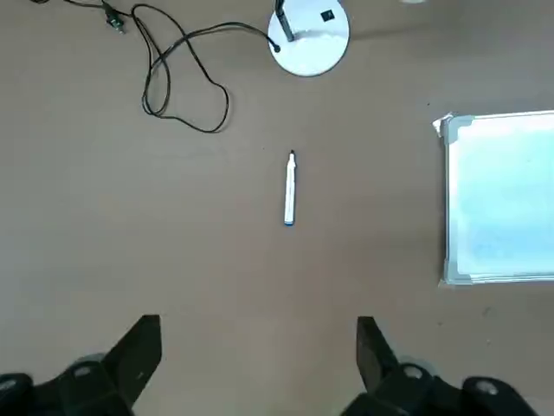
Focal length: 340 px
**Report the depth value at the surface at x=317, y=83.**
23 in

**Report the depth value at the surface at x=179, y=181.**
25 in

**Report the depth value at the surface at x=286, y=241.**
25 in

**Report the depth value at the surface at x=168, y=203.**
25 in

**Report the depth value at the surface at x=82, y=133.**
25 in

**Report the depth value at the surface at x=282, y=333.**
26 in

